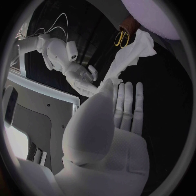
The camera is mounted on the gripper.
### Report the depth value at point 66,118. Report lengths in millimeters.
approx. 1153 millimeters

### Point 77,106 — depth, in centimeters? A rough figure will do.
approx. 144 centimeters

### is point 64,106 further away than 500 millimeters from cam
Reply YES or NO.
YES

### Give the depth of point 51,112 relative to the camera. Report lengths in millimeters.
approx. 969 millimeters

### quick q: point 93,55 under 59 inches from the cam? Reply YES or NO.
YES

